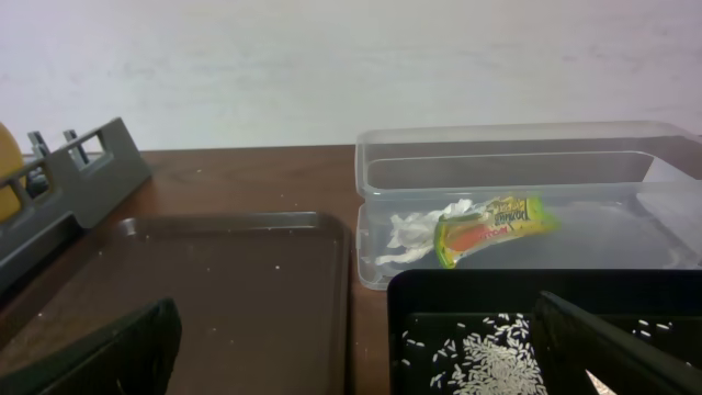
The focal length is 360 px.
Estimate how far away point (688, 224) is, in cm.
28.8
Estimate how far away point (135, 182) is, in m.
0.516
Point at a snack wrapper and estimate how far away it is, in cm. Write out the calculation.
Position in the image: (510, 218)
Endpoints: (435, 246), (542, 206)
Span in the image = sqrt((542 - 435)**2 + (246 - 206)**2) = 114 px
True span ~ 9.6 cm
Distance from the camera = focal length * true span / span in the image = 360 * 9.6 / 114 = 30.3 cm
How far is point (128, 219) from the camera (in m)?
0.428
